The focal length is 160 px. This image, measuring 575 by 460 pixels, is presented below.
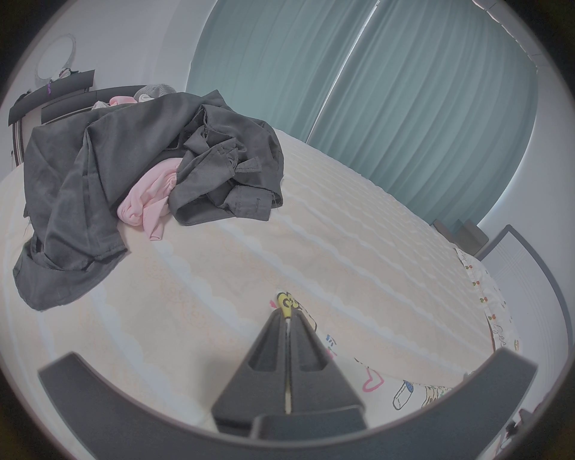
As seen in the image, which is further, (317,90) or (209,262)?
(317,90)

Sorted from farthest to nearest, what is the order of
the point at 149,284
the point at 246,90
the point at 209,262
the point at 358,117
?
1. the point at 246,90
2. the point at 358,117
3. the point at 209,262
4. the point at 149,284

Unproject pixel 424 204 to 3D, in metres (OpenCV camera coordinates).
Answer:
(1.115, -0.211, 0.984)

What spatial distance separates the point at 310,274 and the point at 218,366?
13.1 cm

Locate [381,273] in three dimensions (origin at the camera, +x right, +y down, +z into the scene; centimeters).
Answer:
(15.7, 7.3, 22.9)

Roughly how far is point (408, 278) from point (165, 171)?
428 millimetres

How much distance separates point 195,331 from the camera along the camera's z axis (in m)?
0.096

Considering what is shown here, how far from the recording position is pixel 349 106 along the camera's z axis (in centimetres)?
88.2

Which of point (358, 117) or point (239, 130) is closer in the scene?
point (239, 130)

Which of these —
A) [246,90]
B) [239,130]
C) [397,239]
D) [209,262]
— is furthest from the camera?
[246,90]

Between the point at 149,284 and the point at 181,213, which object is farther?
the point at 181,213

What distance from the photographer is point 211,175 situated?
0.570 feet

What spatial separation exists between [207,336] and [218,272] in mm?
60

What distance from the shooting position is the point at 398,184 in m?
1.009

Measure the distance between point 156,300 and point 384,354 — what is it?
0.767 ft

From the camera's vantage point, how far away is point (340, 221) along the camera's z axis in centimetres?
30.2

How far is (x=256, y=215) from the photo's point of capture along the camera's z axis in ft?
0.707

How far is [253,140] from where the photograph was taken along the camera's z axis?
219 millimetres

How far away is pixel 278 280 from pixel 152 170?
187 mm

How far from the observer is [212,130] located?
0.161 meters

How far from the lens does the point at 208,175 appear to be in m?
0.172

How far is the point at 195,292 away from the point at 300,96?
137.8 cm

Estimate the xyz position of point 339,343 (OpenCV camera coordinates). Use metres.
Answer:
(0.052, 0.110, 0.126)
